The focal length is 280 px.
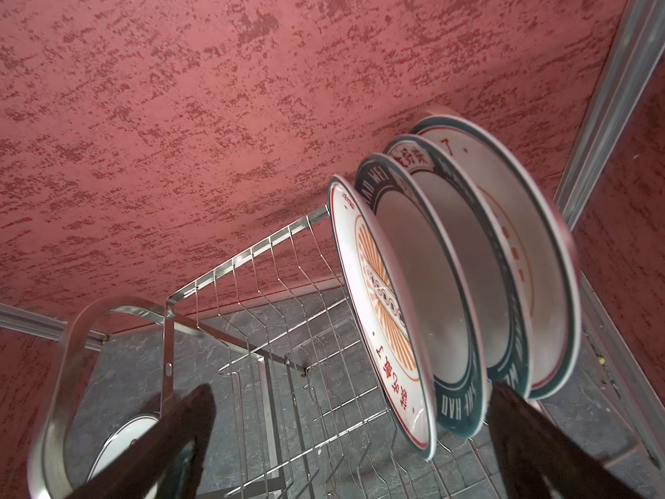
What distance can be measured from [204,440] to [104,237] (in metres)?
0.535

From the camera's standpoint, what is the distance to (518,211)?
0.403ft

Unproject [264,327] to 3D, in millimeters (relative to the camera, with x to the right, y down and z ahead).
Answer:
(-155, 166, 654)

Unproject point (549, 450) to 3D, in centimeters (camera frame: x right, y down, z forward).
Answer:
(5.2, 4.5, 6.6)

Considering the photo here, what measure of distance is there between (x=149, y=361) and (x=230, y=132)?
25.59 inches

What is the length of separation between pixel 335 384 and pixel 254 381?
0.583ft

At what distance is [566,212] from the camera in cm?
46.9

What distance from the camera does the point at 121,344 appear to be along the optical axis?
0.800 meters

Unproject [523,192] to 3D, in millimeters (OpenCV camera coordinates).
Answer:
(84, -23, 119)

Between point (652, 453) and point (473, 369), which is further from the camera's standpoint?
point (652, 453)

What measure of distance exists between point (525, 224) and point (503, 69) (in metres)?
0.278

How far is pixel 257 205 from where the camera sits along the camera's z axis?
451mm

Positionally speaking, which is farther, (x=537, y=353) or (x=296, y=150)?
(x=296, y=150)

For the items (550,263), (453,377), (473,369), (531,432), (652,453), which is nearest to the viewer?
(531,432)

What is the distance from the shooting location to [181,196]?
428 millimetres

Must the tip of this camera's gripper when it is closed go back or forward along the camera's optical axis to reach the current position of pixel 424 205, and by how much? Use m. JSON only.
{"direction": "forward", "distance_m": 0.036}

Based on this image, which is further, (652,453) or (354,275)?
(652,453)

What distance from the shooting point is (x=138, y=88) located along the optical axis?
0.301 metres

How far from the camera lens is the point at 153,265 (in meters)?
0.577

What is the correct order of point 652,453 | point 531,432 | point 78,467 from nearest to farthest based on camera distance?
point 531,432 < point 652,453 < point 78,467

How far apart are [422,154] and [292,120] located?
22.5 cm

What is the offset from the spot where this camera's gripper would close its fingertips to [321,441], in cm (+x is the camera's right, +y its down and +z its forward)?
(-2.4, 26.4, 40.1)

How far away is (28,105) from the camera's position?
0.310 metres

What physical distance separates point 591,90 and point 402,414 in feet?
1.391

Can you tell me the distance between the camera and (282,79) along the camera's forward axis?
30.0cm

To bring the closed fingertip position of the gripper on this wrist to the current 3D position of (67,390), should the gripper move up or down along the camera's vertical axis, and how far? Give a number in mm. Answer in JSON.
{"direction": "down", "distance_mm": 40}

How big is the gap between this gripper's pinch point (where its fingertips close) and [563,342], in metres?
0.103
